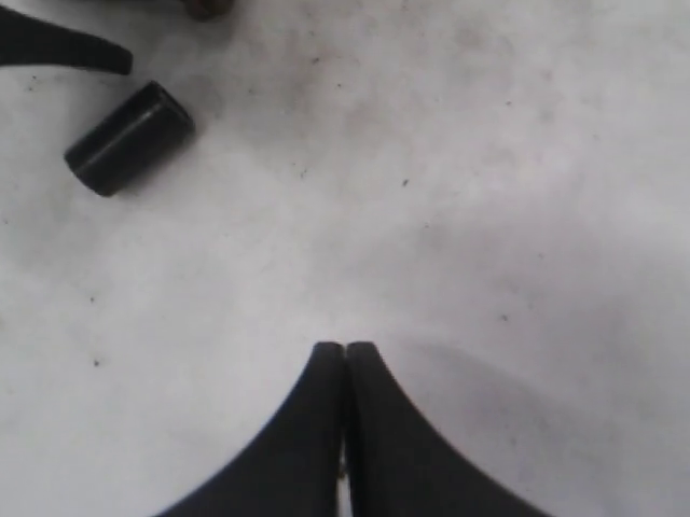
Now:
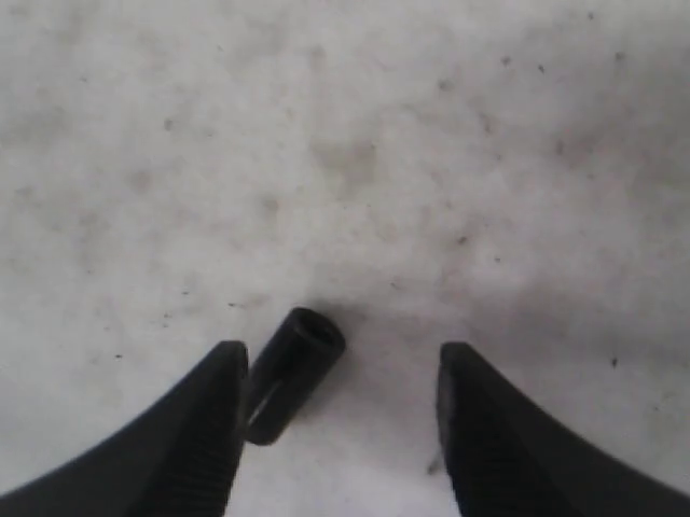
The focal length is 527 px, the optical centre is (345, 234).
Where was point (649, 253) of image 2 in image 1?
[446, 101]
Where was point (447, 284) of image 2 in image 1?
[292, 96]
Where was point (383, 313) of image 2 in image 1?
[232, 110]
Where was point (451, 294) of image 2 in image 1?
[292, 104]
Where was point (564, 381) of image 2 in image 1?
[363, 192]
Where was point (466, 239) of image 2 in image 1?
[315, 62]
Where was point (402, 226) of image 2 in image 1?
[267, 41]
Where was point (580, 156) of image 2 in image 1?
[414, 17]
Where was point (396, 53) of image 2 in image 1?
out of view
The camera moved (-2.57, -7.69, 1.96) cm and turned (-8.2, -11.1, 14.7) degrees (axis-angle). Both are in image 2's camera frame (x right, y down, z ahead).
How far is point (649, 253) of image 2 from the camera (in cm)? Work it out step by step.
In image 1: (446, 101)
Lens distortion: small
Without the rotation = (446, 101) rotated by (8.2, 11.1, -14.7) degrees = (512, -30)
Disparity in y = -30 - 253 = -283 px
Pixels from centre = -30 - 234 = -264 px
Depth = (focal length * move down - pixels from centre * move ahead) / disparity = (527 * (-7.69) - (-264) * 1.96) / (-283) = (-4052.63 - (-517.44)) / (-283) = -3535.19 / (-283) = 12.5 cm
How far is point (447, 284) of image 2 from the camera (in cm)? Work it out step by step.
In image 1: (292, 96)
Lens distortion: small
Without the rotation = (292, 96) rotated by (8.2, 11.1, -14.7) degrees = (349, 19)
Disparity in y = 19 - 284 = -265 px
Pixels from centre = 19 - 234 = -215 px
Depth = (focal length * move down - pixels from centre * move ahead) / disparity = (527 * (-7.69) - (-215) * 1.96) / (-265) = (-4052.63 - (-421.4)) / (-265) = -3631.23 / (-265) = 13.7 cm
